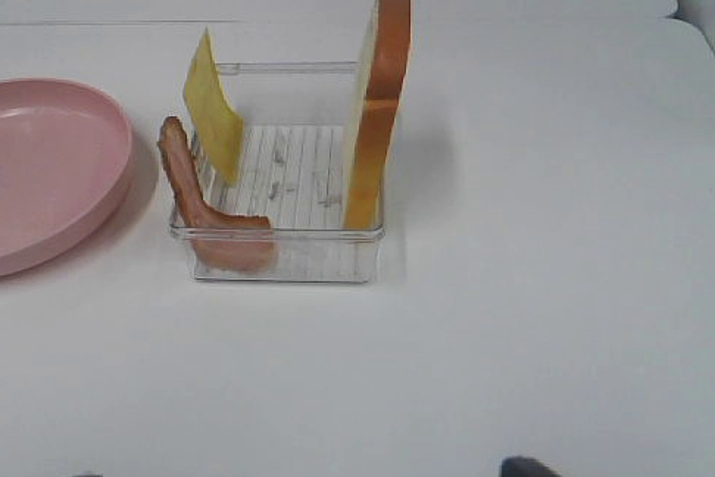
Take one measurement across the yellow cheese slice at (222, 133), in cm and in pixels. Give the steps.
Real size ~ 9.0 cm
Edge pixels: (193, 58), (238, 175)
Size in the image = sqrt((238 - 193)**2 + (175 - 58)**2) = 125 px
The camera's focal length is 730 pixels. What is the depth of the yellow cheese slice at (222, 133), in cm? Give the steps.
Distance from the camera = focal length * real size / size in the image = 730 * 9.0 / 125 = 52.6 cm
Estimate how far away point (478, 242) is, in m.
0.492
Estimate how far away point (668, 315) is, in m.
0.442
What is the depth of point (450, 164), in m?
0.545
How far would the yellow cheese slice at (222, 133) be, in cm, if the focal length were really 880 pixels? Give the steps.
Distance from the camera = focal length * real size / size in the image = 880 * 9.0 / 125 = 63.4 cm
